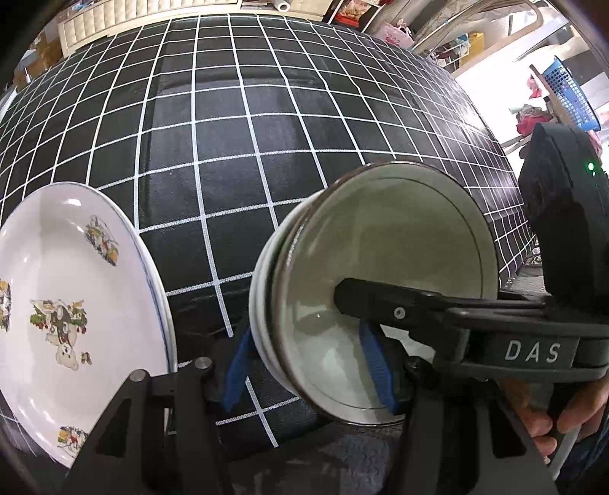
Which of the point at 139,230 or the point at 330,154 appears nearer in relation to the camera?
the point at 139,230

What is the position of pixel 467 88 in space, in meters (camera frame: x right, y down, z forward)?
(0.582, -0.608, 0.529)

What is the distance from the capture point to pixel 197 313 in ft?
0.450

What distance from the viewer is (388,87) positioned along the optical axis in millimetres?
280

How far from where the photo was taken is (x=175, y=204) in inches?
5.74

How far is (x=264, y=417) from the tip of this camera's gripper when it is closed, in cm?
8.5

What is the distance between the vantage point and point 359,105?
9.42 inches

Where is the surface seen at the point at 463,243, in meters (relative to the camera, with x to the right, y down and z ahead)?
(0.084, -0.006, 0.106)

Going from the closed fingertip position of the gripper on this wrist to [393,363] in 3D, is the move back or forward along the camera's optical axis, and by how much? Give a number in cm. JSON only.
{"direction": "back", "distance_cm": 5.5}

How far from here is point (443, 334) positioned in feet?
0.209

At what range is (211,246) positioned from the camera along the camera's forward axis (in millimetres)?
150

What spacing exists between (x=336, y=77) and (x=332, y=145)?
5.28 inches

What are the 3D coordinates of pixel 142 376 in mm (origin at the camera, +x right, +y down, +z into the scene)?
(-62, 45, 62)

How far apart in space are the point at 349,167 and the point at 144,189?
0.179 m

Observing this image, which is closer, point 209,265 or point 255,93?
point 209,265

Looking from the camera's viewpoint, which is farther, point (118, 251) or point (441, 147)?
point (441, 147)

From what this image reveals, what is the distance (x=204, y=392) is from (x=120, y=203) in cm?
15.1

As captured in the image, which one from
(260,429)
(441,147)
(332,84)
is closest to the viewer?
(260,429)

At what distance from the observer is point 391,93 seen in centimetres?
27.8

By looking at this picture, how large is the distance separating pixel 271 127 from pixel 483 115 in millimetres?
730

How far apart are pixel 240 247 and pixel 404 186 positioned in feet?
0.367

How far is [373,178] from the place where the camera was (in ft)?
0.293

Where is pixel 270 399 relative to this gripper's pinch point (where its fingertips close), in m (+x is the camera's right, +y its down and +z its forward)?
(-0.026, 0.065, 0.007)

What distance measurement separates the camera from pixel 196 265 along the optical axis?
5.65 inches

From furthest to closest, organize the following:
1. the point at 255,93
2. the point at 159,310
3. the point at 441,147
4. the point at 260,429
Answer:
the point at 441,147, the point at 255,93, the point at 260,429, the point at 159,310

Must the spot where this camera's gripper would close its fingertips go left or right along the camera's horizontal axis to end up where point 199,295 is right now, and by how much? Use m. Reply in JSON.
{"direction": "left", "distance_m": 0.071}

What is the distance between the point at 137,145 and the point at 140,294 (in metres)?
0.135
